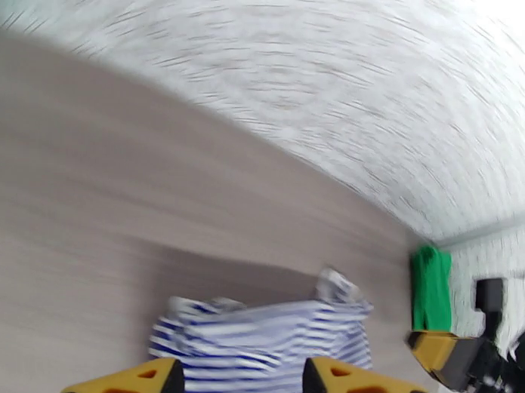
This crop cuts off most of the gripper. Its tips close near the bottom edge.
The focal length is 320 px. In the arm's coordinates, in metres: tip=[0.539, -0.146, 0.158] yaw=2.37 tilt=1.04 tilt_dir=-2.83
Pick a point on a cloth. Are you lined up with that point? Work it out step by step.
Cloth: at (242, 354)
Going straight down, the gripper lands at: (104, 354)
Offset right in the image ≈ 0.118 m
Offset up in the image ≈ 0.003 m
Image right, in the arm's axes = (cos(yaw), sin(yaw)) = (cos(2.37), sin(2.37)) = (-0.717, 0.697)
Image up, in the arm's axes = (-sin(yaw), cos(yaw)) = (-0.697, -0.717)
Move = offset right * image right + offset up * image up = 0.118 * (-0.717, 0.697) + 0.003 * (-0.697, -0.717) = (-0.087, 0.080) m
New position = tip + move = (0.539, -0.146) + (-0.087, 0.080) = (0.452, -0.066) m
Distance to move = sqrt((-0.087)^2 + 0.080^2) = 0.118 m
Lined up (within 0.02 m)? 0.118 >= 0.02, so no
